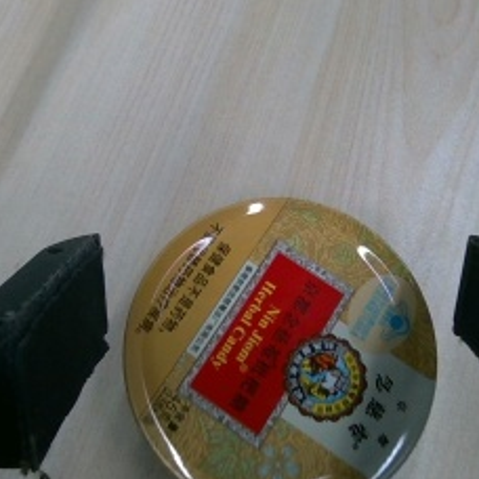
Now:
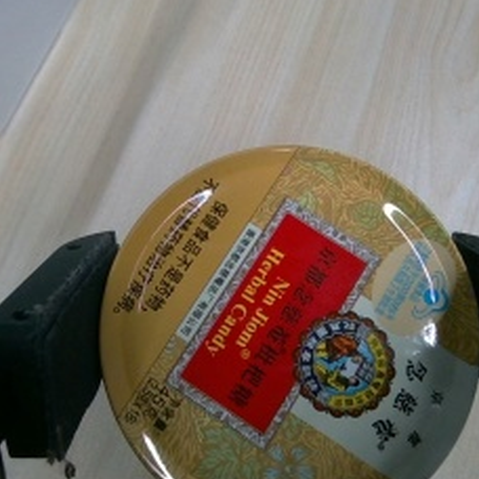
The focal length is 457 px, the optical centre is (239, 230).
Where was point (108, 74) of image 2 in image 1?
[19, 24]
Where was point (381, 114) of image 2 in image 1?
[344, 62]
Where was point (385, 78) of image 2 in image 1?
[349, 21]
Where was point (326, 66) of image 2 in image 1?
[279, 9]
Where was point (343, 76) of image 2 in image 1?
[299, 20]
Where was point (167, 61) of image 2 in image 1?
[89, 8]
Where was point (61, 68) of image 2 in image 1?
out of view
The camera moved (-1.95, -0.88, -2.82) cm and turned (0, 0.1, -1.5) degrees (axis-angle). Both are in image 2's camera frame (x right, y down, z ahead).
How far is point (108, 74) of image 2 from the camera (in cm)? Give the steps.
Match in image 1: (19, 24)
Lens distortion: small
Corrected for the turn = (19, 24) rotated by (0, -0.1, 1.5) degrees = (23, 18)
Shift in x = 23 - 108 = -85 px
Pixels from centre = 23 - 239 = -216 px
Depth = (focal length * move right - pixels from centre * move ahead) / shift = (457 * (-1.95) - (-216) * (-2.82)) / (-85) = (-891.15 - 609.12) / (-85) = -1500.27 / (-85) = 17.7 cm
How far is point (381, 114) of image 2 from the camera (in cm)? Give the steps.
Match in image 1: (344, 62)
Lens distortion: small
Corrected for the turn = (344, 62) rotated by (0, -0.1, 1.5) degrees = (348, 65)
Shift in y = 65 - 114 = -49 px
Pixels from centre = 65 - 230 = -165 px
Depth = (focal length * move down - pixels from centre * move ahead) / shift = (457 * (-0.88) - (-165) * (-2.82)) / (-49) = (-402.16 - 465.3) / (-49) = -867.46 / (-49) = 17.7 cm
